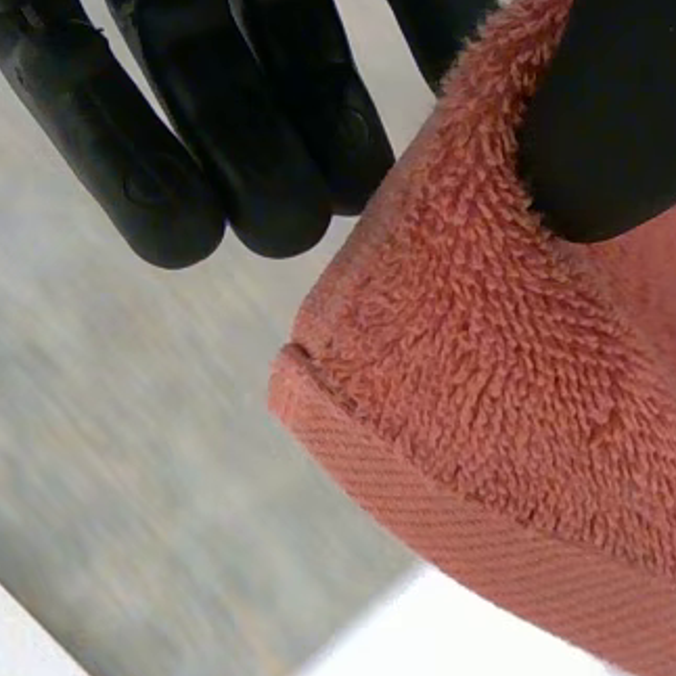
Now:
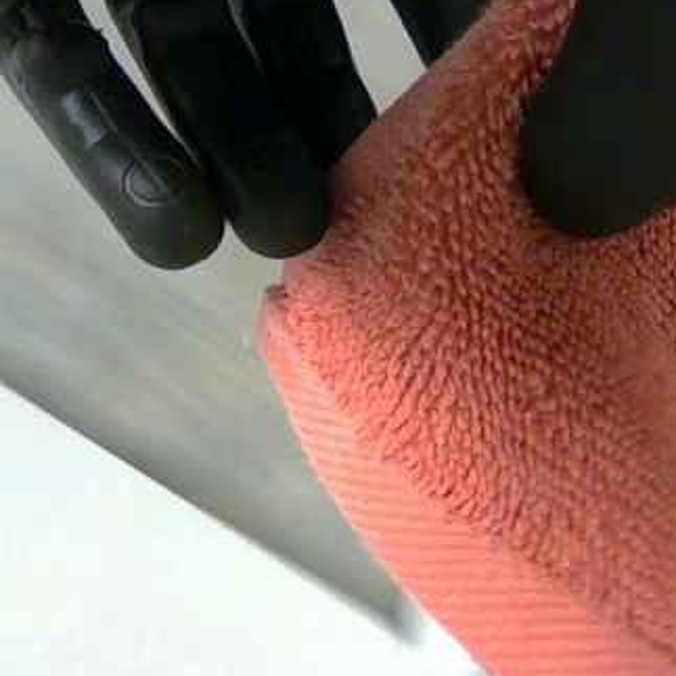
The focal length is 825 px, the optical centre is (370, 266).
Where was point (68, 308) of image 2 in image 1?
out of view
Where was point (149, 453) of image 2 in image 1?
[21, 576]
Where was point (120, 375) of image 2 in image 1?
[16, 483]
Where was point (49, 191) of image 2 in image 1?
[4, 280]
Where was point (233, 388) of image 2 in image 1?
[127, 526]
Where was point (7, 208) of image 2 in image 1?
out of view
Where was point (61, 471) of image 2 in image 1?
out of view
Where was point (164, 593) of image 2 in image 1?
out of view
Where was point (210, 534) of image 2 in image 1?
out of view
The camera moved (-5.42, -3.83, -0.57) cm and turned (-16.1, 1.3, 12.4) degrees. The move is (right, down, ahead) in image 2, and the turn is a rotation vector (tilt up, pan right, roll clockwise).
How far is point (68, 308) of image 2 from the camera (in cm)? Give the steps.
In image 1: out of view, so can't triangulate
Depth: about 55.1 cm
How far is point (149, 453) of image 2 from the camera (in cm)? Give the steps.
In image 1: (21, 576)
Lens distortion: small
Without the rotation = (21, 576) rotated by (16.1, -1.3, -12.4) degrees = (71, 398)
Disparity in x = 71 - 149 = -78 px
Pixels from centre = 71 - 370 = -299 px
Depth = (focal length * move right - pixels from centre * move ahead) / disparity = (825 * (-5.42) - (-299) * (-0.57)) / (-78) = (-4471.5 - 170.43) / (-78) = -4641.93 / (-78) = 59.5 cm
